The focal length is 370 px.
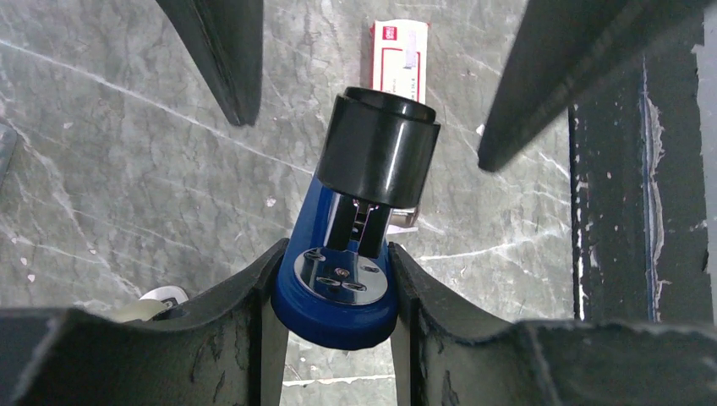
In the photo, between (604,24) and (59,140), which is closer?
(604,24)

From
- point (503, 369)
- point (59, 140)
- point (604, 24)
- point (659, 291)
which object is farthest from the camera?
point (659, 291)

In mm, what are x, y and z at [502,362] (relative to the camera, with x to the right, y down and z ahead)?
(13, 14, 32)

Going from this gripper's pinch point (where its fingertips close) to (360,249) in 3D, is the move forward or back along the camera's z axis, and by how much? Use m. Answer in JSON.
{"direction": "back", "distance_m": 0.052}

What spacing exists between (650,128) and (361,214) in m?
0.308

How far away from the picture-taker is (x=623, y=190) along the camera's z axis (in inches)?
11.14

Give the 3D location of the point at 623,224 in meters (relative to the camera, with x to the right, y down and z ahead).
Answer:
(0.207, 0.015, 0.281)

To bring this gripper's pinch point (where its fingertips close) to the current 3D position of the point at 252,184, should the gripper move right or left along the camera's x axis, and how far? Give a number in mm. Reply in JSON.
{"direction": "left", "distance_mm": 63}

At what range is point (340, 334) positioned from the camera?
0.261 ft

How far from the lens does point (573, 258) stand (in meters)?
0.275

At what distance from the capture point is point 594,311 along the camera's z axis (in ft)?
0.896

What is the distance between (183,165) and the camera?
0.761ft

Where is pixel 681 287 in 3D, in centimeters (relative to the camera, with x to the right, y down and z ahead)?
(25.4, 6.4, 28.3)

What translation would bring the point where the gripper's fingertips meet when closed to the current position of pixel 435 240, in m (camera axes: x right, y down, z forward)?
(0.060, 0.007, 0.107)

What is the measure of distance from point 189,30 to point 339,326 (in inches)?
2.90

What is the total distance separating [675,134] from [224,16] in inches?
13.96

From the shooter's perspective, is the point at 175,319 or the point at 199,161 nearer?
the point at 175,319

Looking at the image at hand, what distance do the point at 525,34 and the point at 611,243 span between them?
0.250m

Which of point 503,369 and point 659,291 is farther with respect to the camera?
point 659,291

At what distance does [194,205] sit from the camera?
23.1cm

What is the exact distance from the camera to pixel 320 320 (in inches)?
3.16

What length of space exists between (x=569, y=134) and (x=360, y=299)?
0.866ft

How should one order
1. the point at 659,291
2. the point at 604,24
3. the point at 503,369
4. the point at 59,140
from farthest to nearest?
1. the point at 659,291
2. the point at 59,140
3. the point at 604,24
4. the point at 503,369

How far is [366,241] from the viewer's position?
96 millimetres

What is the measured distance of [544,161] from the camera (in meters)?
0.275

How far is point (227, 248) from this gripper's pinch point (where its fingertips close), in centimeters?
11.4

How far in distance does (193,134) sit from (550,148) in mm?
256
